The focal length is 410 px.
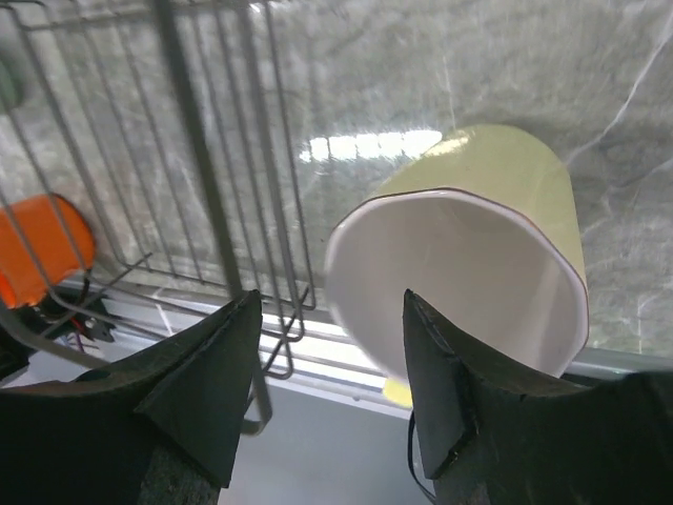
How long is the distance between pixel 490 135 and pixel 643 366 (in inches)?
6.50

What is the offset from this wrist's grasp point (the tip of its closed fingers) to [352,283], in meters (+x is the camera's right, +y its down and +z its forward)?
(0.008, -0.006, 0.003)

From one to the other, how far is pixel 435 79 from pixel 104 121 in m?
0.268

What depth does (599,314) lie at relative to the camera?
227mm

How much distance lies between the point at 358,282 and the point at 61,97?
0.330m

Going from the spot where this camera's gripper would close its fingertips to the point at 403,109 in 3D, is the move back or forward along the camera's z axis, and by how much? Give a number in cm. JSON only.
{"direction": "forward", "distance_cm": 7.0}

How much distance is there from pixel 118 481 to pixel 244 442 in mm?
478

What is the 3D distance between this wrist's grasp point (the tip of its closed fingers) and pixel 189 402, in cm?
7.3

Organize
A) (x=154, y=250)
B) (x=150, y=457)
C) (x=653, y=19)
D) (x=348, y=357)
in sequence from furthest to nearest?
1. (x=154, y=250)
2. (x=348, y=357)
3. (x=653, y=19)
4. (x=150, y=457)

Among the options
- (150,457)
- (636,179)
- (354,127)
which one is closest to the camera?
(150,457)

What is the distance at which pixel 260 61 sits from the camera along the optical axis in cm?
24.2

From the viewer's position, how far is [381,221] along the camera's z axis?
0.150 meters

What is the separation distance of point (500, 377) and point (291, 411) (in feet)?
1.228

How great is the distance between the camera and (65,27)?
297 millimetres

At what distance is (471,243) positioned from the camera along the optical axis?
226mm

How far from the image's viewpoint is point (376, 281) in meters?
0.163

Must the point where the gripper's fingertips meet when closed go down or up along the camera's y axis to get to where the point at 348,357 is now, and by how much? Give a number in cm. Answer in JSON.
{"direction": "down", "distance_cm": 6.8}

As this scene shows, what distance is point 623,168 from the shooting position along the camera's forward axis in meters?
0.189

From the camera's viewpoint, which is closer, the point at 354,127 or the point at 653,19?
the point at 653,19

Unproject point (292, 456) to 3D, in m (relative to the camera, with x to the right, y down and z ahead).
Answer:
(-0.058, 0.228, 0.455)

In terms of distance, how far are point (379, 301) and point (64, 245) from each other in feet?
1.202

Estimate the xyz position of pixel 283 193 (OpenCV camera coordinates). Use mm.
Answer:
(-42, -39, 284)

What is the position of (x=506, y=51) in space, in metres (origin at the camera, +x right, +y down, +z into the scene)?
(0.073, -0.091, 0.186)

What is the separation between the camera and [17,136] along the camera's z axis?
392mm

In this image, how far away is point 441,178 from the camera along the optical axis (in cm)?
12.1

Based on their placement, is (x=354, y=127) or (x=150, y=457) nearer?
(x=150, y=457)
